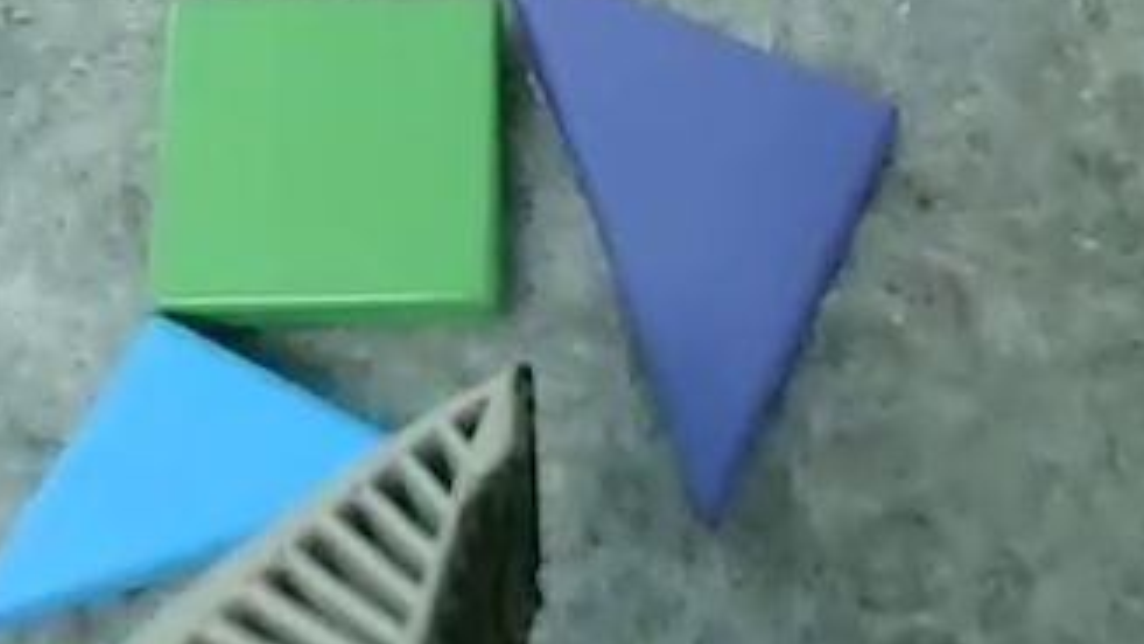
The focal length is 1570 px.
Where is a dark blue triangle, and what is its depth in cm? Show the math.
Location: (715, 204)
Endpoints: (601, 238), (894, 130)
Apparent span = sqrt((894 - 601)^2 + (238 - 130)^2) = 312 px
Physical span ≈ 3.3 cm
Depth = focal length * physical span / apparent span = 1570 * 3.3 / 312 = 16.6 cm
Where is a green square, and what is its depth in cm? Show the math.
Location: (330, 152)
Endpoints: (152, 157), (505, 157)
Apparent span = 505 - 152 = 353 px
Physical span ≈ 3.6 cm
Depth = focal length * physical span / apparent span = 1570 * 3.6 / 353 = 16.0 cm
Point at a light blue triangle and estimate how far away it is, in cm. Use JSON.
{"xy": [169, 463], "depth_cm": 14.8}
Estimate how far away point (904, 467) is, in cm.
16.3
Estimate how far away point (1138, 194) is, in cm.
17.8
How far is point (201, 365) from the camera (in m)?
0.152
